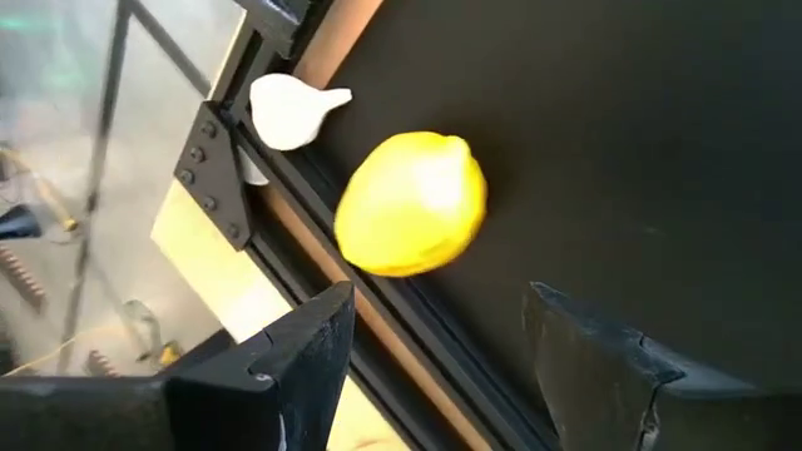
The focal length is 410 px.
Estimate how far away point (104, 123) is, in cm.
196.0
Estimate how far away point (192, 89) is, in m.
1.53
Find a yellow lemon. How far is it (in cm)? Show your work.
Pixel: (410, 211)
Edges: (340, 204), (485, 204)
Size in pixels = 485 - 340 = 145 px
Actual size ≈ 5.6 cm
Depth = focal length · actual size / size in pixels = 410 · 5.6 / 145 = 15.8 cm
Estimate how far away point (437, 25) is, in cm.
15.7
